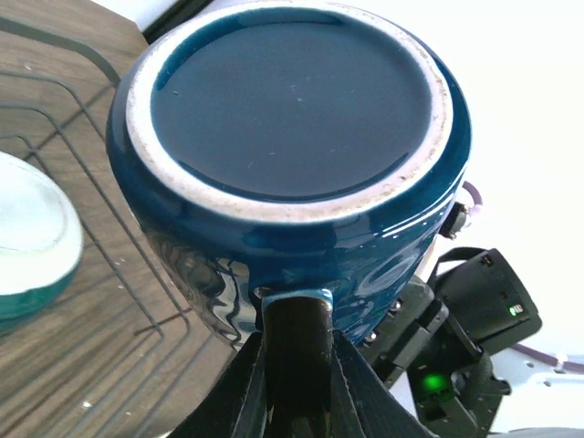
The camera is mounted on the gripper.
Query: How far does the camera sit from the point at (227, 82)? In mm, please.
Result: 83 millimeters.
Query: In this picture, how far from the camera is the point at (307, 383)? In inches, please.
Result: 2.6 inches.
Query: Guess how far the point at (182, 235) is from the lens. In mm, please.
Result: 68 millimeters.
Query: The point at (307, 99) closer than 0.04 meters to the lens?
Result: Nope.
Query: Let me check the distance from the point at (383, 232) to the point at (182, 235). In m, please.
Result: 0.039 meters.
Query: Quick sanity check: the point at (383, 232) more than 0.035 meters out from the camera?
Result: Yep.
